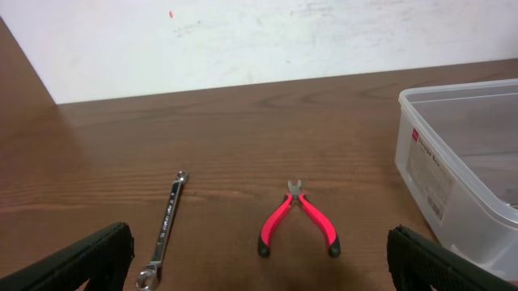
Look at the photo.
Swiping on a touchscreen showing this image from the wrench seen at (166, 229) straight over to the red pliers seen at (317, 218), would the swipe go left or right? Right
If x were measured leftward from the right edge, which of the container seen at (453, 162) and the image centre would have the higher x, the centre or the object? The centre
Which direction would be a mistaken instruction for sliding from the wrench seen at (166, 229) over to the red pliers seen at (317, 218) in this image, left or right? Left
Cropping away the half of the image with the part of the container seen at (453, 162), which half would be kept, right or left? Left
